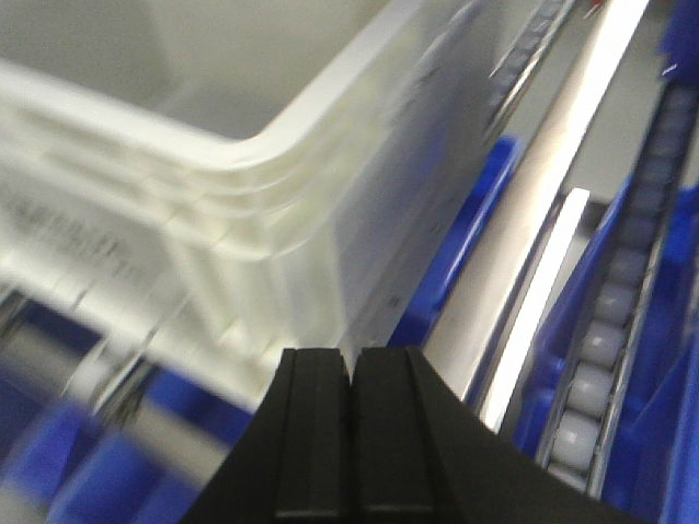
the surface at (x=291, y=269) observed depth:
9 inches
range to the surface at (x=370, y=99):
9 inches
3D dist the surface at (x=676, y=184) to the surface at (x=456, y=326):
11 inches
distance camera to the surface at (x=138, y=76):
22 inches
the surface at (x=330, y=392) depth:
4 inches
the surface at (x=676, y=184) camera range:
20 inches
the surface at (x=456, y=326) depth estimate:
15 inches
